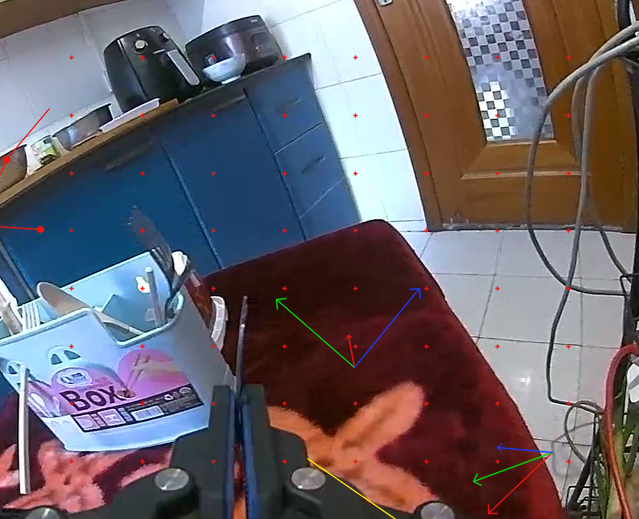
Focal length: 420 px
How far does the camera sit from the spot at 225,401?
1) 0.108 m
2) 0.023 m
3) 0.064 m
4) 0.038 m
1)
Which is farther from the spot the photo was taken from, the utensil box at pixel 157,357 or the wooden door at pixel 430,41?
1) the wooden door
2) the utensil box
1)
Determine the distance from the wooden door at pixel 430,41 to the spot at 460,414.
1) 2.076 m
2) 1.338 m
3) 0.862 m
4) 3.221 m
2)
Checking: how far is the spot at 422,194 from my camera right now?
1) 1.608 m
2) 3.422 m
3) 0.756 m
1)
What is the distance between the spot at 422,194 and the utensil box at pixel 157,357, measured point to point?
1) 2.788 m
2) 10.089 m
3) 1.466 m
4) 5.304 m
3)
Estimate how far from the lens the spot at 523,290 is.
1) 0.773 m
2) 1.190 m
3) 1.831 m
2)
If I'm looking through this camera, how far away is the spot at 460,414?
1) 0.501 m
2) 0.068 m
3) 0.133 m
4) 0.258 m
4)
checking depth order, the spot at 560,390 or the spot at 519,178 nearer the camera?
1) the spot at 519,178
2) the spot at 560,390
2)
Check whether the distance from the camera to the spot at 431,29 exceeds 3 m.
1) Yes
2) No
2)
